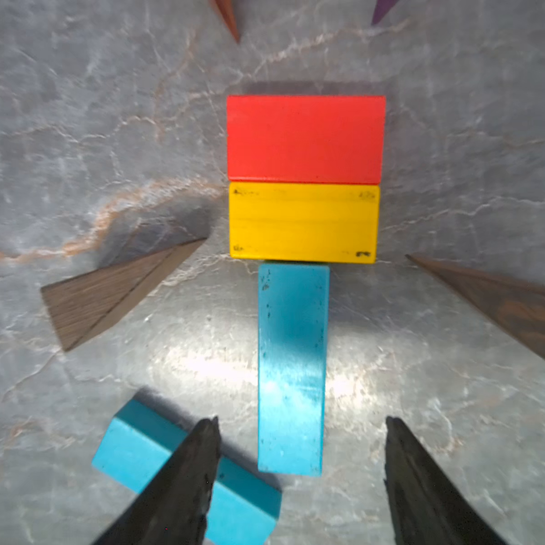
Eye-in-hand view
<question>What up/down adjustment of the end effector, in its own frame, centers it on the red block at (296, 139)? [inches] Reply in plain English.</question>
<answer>The up/down move of the end effector in its own frame that lines it up with the red block at (296, 139) is 3.0 inches up.</answer>
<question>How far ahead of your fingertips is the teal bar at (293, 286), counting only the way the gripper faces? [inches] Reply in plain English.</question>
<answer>Along the gripper's pointing direction, the teal bar at (293, 286) lies ahead of the fingertips by 1.8 inches.</answer>
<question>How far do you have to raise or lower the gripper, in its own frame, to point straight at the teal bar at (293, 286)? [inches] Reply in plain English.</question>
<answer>In the end effector's frame, the vertical correction needed to align with the teal bar at (293, 286) is 1.0 inches up.</answer>
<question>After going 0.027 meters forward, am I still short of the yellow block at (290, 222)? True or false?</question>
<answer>True.</answer>
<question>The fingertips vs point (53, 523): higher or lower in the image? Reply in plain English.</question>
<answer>The fingertips are higher in the image.</answer>
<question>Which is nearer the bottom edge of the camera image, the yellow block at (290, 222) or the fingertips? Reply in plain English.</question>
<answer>The fingertips are nearer the bottom of the camera image than the yellow block at (290, 222).</answer>
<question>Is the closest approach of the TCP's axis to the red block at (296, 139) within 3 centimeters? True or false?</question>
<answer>False.</answer>
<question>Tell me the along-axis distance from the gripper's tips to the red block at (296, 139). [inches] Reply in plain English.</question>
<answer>The forward distance from the fingertips along the gripper's axis to the red block at (296, 139) is 2.5 inches.</answer>
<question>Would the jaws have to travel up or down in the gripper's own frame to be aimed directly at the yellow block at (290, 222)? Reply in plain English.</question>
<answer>In the gripper frame, the vertical direction toward the yellow block at (290, 222) is up.</answer>
